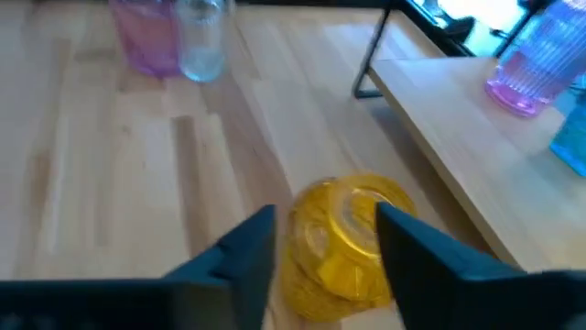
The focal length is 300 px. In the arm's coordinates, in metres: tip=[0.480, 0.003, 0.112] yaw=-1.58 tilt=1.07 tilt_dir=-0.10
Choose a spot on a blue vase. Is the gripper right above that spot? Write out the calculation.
Blue vase: pixel (569, 143)
Going straight down, the gripper lands at: (304, 268)
Offset right in the picture: about 0.245 m
Offset up in the picture: about 0.131 m
Picture right, in the arm's axes = (cos(yaw), sin(yaw)) = (cos(-1.58), sin(-1.58)) = (-0.009, -1.000)
Picture up, in the arm's axes = (-sin(yaw), cos(yaw)) = (1.000, -0.009)
Move = offset right * picture right + offset up * picture up = 0.245 * (-0.009, -1.000) + 0.131 * (1.000, -0.009) = (0.129, -0.246) m
New position = tip + move = (0.480, 0.003) + (0.129, -0.246) = (0.609, -0.243) m
Length of the move = sqrt(0.129^2 + (-0.246)^2) = 0.278 m
Lined up (within 0.02 m)? 0.278 >= 0.02, so no
